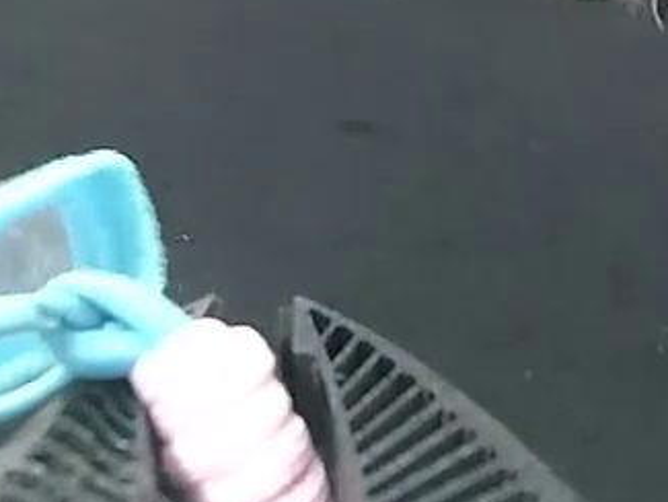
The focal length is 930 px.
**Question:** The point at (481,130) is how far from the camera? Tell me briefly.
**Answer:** Somewhere near 33.9 centimeters.

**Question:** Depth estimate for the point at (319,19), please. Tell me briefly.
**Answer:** About 37.0 centimeters from the camera.

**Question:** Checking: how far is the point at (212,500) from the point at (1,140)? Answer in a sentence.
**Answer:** That's roughly 24.0 centimeters.

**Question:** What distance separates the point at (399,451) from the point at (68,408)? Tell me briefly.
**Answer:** 3.8 centimeters or so.

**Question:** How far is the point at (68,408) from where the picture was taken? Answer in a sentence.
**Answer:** The depth is 10.8 centimeters.

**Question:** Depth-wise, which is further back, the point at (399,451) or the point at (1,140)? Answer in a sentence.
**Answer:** The point at (1,140) is further.

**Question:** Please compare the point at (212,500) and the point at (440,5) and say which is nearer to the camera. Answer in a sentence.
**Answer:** The nearer one is the point at (212,500).

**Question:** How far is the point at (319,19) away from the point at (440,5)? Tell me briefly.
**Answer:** Estimated: 5.3 centimeters.

